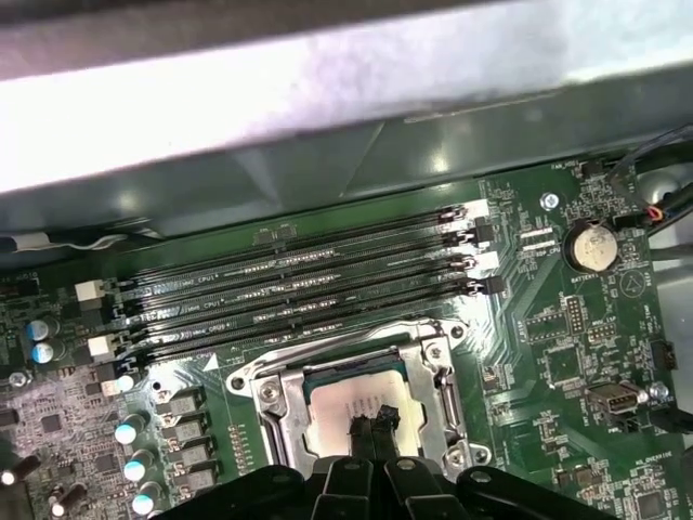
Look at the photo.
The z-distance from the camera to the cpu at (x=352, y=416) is 7 in.
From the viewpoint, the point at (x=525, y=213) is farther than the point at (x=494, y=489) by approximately 3 in.
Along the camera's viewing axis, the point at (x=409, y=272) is 7 in out.
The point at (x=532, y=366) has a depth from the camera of 7 in.
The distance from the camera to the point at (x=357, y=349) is 7 in.
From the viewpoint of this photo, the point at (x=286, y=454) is 7 in away.
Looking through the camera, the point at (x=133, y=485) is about 7 in away.
